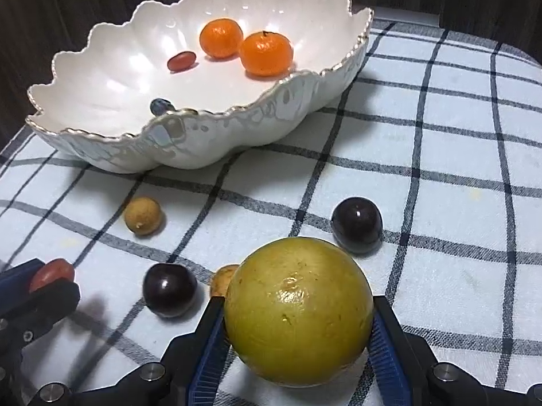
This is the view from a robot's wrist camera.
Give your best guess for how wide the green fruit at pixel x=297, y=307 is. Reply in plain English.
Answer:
Just about 4.4 cm.
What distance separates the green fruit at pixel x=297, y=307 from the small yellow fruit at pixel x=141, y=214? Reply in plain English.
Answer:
13.7 cm or so.
